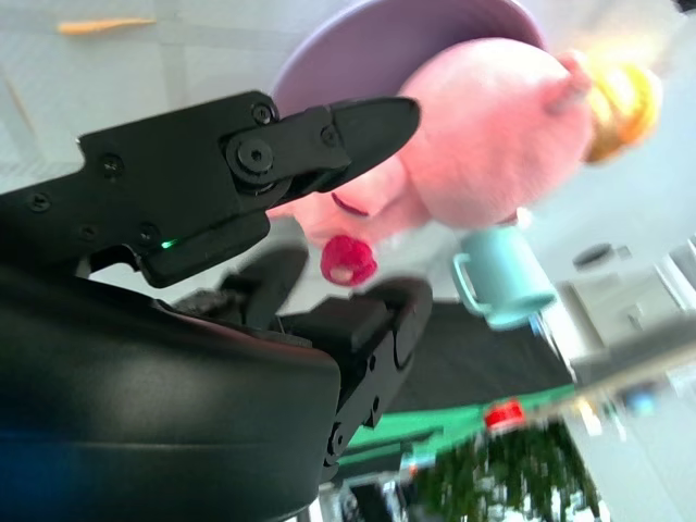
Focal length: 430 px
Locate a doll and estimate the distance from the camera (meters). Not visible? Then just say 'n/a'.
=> (489, 143), 0.217 metres
